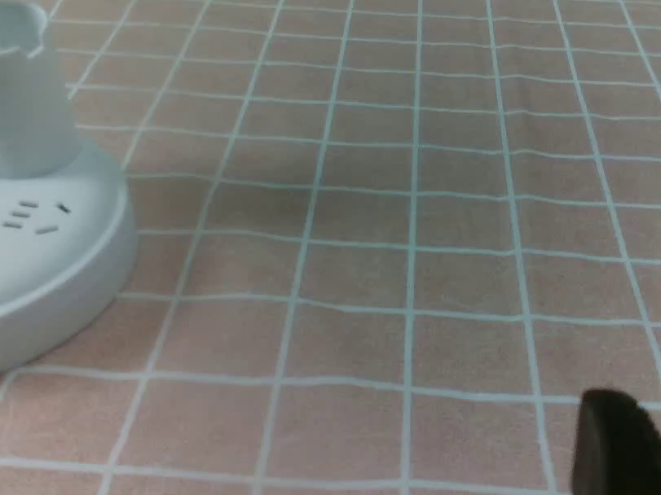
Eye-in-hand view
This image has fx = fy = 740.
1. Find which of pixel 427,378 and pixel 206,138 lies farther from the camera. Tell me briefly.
Looks like pixel 206,138.
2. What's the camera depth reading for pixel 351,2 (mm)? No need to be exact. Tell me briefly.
Roughly 513 mm.
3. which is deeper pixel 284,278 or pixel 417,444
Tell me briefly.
pixel 284,278
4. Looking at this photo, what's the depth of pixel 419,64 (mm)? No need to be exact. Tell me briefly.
450 mm, roughly.
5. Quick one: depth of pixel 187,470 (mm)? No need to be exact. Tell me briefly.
About 242 mm from the camera.
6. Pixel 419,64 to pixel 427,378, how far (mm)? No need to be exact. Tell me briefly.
That's roughly 242 mm.
